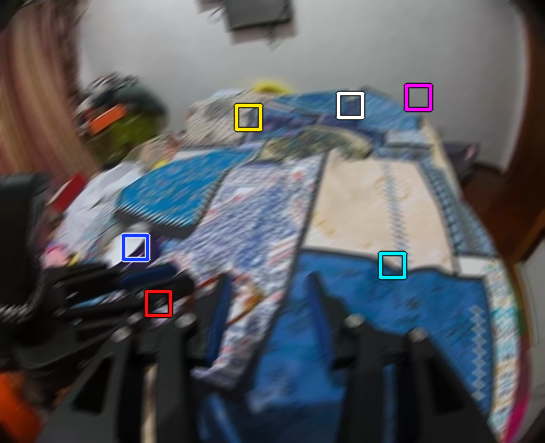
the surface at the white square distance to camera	25.4 inches
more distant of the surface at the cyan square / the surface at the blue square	The surface at the blue square
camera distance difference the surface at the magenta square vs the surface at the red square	37.5 inches
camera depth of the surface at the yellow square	24.4 inches
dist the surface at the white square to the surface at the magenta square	38.0 inches
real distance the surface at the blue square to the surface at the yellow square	20.6 inches
